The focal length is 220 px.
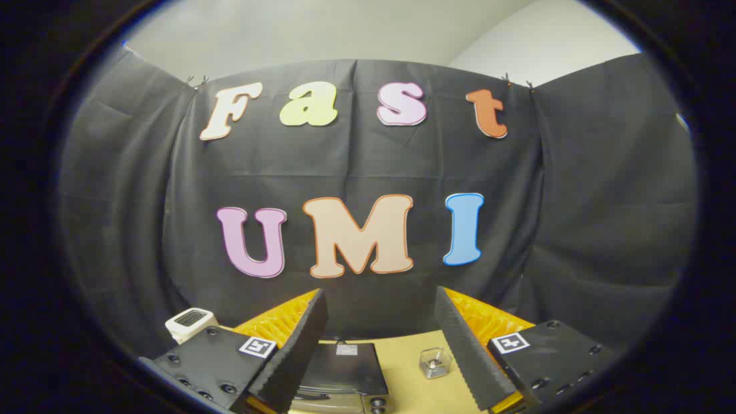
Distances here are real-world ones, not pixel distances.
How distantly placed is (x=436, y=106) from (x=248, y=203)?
2.725 feet

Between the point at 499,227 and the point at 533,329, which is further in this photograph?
the point at 499,227

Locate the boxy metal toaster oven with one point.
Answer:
(342,377)

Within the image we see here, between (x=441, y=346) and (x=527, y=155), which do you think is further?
(x=527, y=155)

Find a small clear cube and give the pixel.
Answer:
[435,362]

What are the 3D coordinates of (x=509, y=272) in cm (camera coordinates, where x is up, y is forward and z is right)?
(-32.9, 76.5, 60.8)

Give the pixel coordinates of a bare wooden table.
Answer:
[413, 384]

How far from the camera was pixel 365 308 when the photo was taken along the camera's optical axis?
0.706m

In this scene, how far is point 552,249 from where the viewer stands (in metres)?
0.665

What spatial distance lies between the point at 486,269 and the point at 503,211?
274 mm

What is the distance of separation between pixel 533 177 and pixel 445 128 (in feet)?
1.580

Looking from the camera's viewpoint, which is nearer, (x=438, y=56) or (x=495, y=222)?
(x=495, y=222)

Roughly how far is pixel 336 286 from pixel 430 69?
1104 millimetres

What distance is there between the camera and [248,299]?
694mm

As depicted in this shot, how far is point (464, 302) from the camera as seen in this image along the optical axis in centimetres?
11.0

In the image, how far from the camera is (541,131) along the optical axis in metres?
0.736

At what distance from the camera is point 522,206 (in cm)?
74.7

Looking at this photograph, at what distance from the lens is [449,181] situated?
0.735 m

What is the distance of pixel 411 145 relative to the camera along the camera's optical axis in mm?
739

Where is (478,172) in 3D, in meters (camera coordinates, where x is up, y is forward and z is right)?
(0.150, 0.743, 0.415)
